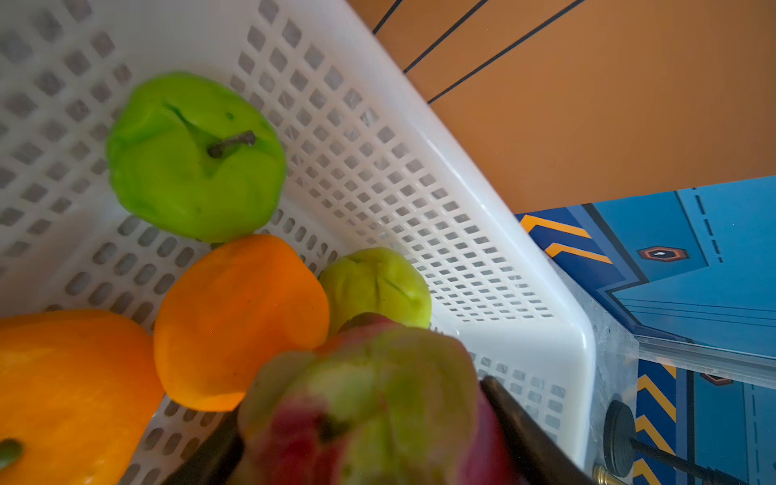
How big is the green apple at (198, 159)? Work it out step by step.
True size ≈ 6.2 cm
Edges: (161, 229), (234, 92)
Apparent size = √((234 − 161)² + (229 − 92)²) = 155 px
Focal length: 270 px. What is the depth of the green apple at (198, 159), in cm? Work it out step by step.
Depth = focal length × true size / apparent size = 270 × 6.2 / 155 = 10.8 cm
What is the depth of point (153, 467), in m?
0.140
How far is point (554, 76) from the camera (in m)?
0.196
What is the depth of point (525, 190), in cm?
31.8
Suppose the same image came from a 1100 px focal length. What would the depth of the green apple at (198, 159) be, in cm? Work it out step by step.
Depth = focal length × true size / apparent size = 1100 × 6.2 / 155 = 44.0 cm
